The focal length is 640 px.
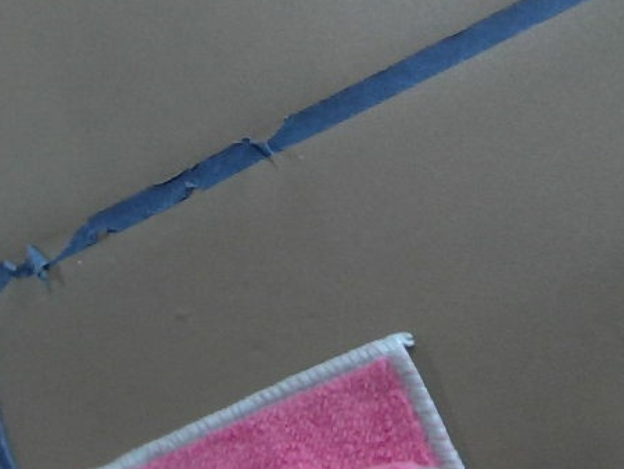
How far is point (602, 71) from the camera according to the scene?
196 millimetres

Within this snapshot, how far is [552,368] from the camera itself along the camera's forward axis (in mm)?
194

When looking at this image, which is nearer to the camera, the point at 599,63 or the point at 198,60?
the point at 599,63

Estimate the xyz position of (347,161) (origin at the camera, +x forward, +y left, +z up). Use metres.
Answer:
(0.217, -0.012, 0.025)

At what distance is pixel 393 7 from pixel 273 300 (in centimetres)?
10.8

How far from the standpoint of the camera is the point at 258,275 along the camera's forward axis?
0.727 ft

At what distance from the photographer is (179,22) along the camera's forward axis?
0.782 ft

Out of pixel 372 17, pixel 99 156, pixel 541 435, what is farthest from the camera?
pixel 99 156

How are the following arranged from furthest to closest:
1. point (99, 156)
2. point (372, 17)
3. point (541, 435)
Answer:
1. point (99, 156)
2. point (372, 17)
3. point (541, 435)

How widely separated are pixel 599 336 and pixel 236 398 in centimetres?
11.8

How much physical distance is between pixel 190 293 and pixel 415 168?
0.291 feet

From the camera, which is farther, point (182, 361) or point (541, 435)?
point (182, 361)

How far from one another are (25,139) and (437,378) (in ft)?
0.58

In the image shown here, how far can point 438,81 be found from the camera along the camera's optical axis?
21.0 centimetres

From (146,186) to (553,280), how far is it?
0.473 ft

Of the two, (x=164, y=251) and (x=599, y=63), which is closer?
(x=599, y=63)

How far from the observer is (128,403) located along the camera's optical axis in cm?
23.0

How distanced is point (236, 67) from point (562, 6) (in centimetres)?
11.4

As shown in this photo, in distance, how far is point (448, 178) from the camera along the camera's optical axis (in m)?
0.21

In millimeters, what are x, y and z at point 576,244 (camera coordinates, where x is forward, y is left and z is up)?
(195, -82, -3)

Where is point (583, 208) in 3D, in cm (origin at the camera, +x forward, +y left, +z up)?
(19.5, -8.5, 0.8)

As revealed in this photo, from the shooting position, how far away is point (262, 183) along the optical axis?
224 millimetres

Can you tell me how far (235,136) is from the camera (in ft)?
0.75
